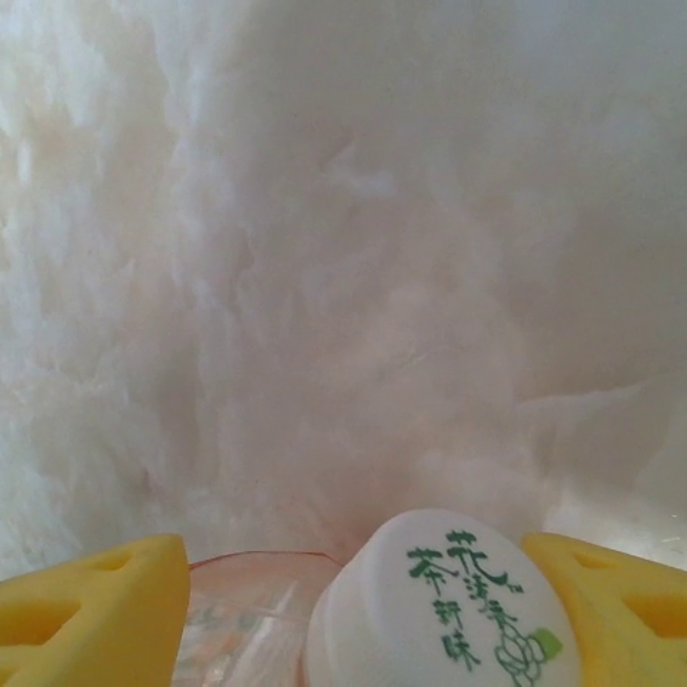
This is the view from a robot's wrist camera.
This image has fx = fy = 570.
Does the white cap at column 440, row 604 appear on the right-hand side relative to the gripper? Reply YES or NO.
YES.

